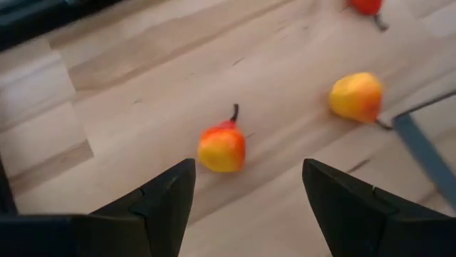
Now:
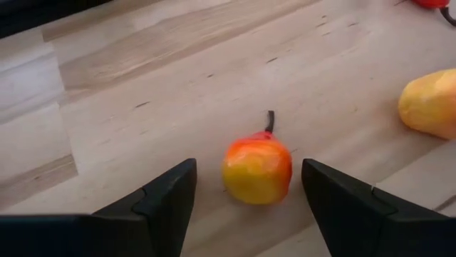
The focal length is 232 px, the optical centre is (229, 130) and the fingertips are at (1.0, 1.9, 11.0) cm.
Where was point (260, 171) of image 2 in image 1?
[224, 150]
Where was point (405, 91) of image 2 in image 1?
[333, 87]
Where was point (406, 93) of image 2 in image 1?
[333, 89]
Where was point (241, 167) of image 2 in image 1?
[211, 148]
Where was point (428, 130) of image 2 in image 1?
[348, 116]
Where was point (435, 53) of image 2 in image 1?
[365, 54]
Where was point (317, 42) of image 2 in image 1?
[276, 45]
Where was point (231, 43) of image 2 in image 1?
[207, 47]
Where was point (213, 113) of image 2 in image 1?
[193, 106]
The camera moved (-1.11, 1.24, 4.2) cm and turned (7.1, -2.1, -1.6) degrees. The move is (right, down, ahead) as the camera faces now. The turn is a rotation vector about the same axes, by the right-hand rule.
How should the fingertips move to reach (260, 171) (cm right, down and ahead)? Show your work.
Match in image 1: (224, 150)
Lens distortion: small
Corrected for the turn = (224, 150) rotated by (-7.1, 2.1, 1.6) degrees = (232, 179)
Shift in x = 232 - 260 = -28 px
Pixels from centre = 232 - 229 = 3 px
Depth = (focal length · move right - pixels from centre · move ahead) / shift = (232 · (-1.11) - 3 · 4.2) / (-28) = (-257.52 - 12.6) / (-28) = -270.12 / (-28) = 9.6 cm
Right of the camera = (x - centre x) · depth / focal length = (260 - 229) · 9.6 / 232 = 1.3 cm
Down from the camera = (y - centre y) · depth / focal length = (171 - 130) · 9.6 / 232 = 1.7 cm
From the fingertips = (right, down, depth) - fingertips = (1.3, 1.7, 9.6) - (1.0, 1.9, 11.0) = (0.3, -0.2, -1.4) cm
Between the fingers? yes
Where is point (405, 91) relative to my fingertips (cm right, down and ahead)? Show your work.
Match in image 1: (333, 87)
Lens distortion: small
Corrected for the turn = (333, 87) rotated by (-7.1, 2.1, 1.6) degrees = (343, 119)
Shift in x = 343 - 405 = -62 px
Pixels from centre = 343 - 229 = 114 px
Depth = (focal length · move right - pixels from centre · move ahead) / shift = (232 · (-1.11) - 114 · 4.2) / (-62) = (-257.52 - 478.8) / (-62) = -736.32 / (-62) = 11.9 cm
Right of the camera = (x - centre x) · depth / focal length = (405 - 229) · 11.9 / 232 = 9.0 cm
Down from the camera = (y - centre y) · depth / focal length = (91 - 130) · 11.9 / 232 = -2.0 cm
From the fingertips = (right, down, depth) - fingertips = (9.0, -2.0, 11.9) - (1.0, 1.9, 11.0) = (8.0, -3.9, 0.9) cm
Between the fingers? no
